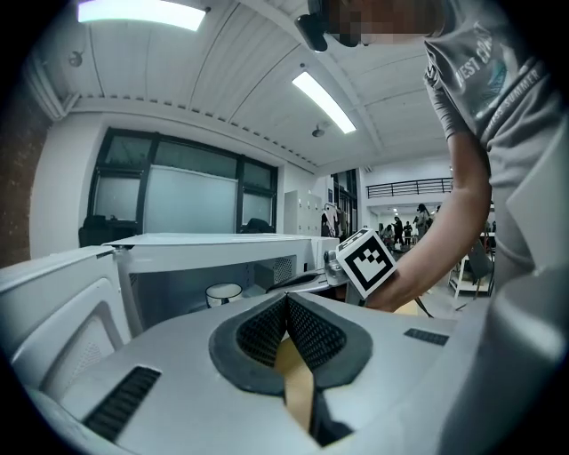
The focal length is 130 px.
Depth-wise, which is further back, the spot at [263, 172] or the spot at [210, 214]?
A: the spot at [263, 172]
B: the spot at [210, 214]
A

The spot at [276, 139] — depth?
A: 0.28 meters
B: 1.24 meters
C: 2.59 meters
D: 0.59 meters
C

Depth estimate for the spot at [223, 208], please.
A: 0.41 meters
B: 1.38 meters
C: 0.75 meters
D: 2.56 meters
D

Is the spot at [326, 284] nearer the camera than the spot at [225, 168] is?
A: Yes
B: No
A

